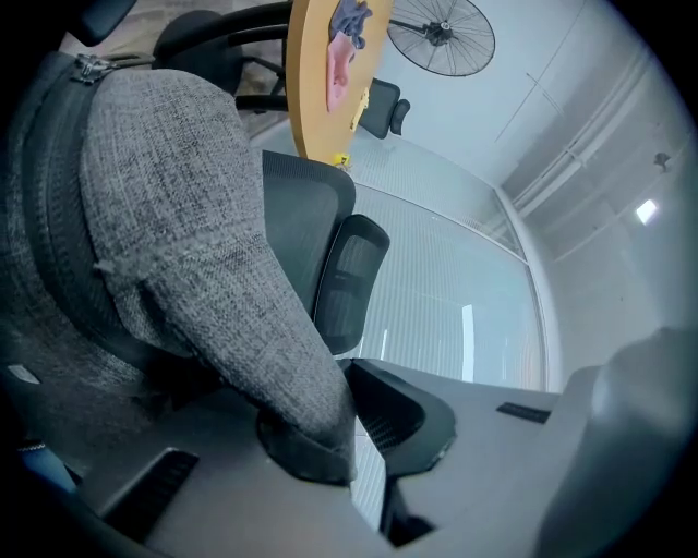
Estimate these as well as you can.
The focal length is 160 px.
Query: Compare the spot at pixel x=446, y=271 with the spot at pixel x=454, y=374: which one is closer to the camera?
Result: The spot at pixel x=454, y=374.
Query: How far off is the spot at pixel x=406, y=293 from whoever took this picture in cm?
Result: 63.7cm.
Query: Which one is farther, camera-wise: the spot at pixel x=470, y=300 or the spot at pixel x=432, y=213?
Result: The spot at pixel x=432, y=213.
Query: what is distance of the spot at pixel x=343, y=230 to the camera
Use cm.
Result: 37.4cm.
